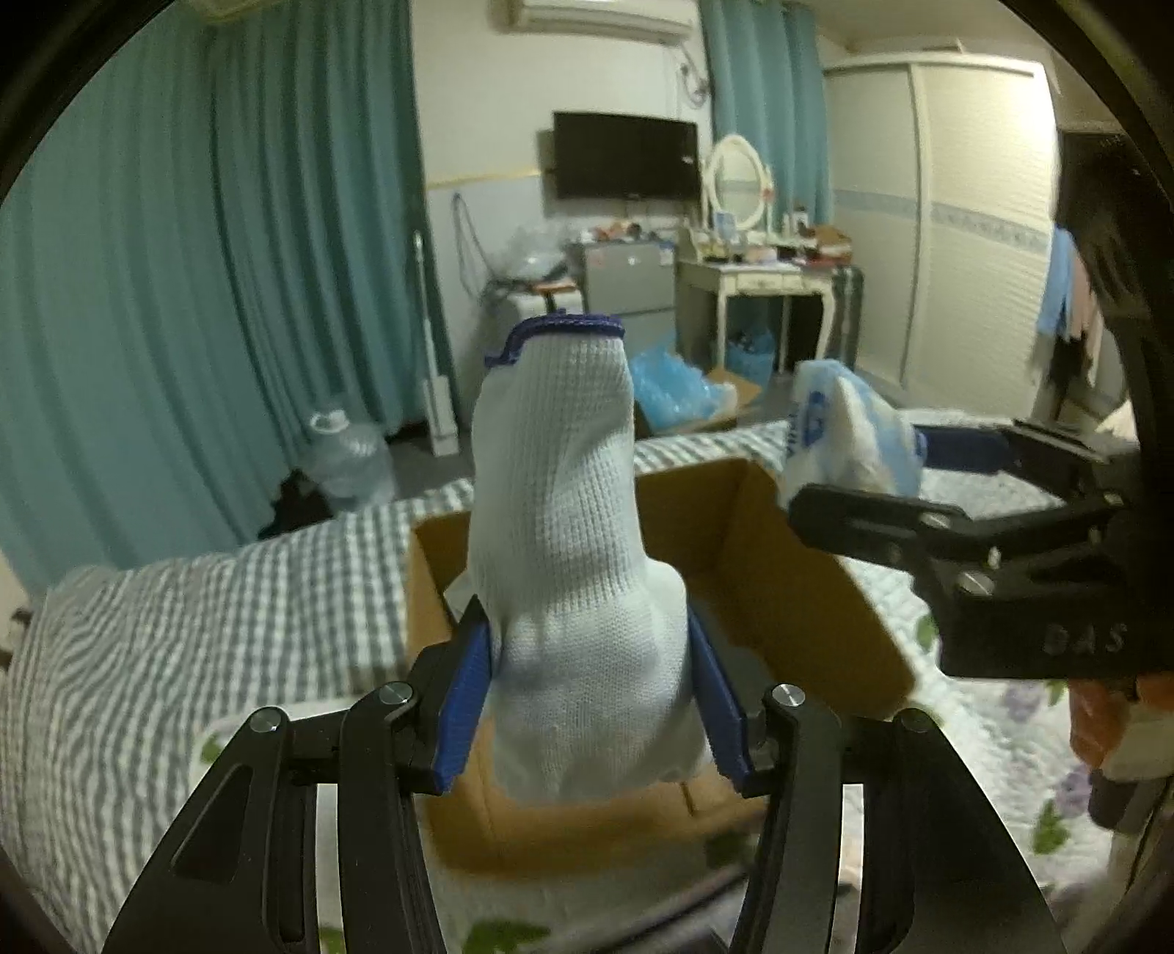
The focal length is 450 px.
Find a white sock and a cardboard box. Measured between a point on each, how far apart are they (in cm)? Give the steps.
White sock: at (593, 710), depth ~ 8.8 cm
Cardboard box: at (780, 597), depth ~ 26.3 cm
Offset in the image plane ~ 12.4 cm
Depth offset = 26.3 - 8.8 = 17.5 cm
Total distance = sqrt(offset in the image plane**2 + depth offset**2) = sqrt(12.4**2 + 17.5**2) = 21.4 cm
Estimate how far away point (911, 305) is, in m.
1.791
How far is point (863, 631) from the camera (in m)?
0.189
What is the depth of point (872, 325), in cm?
209.1
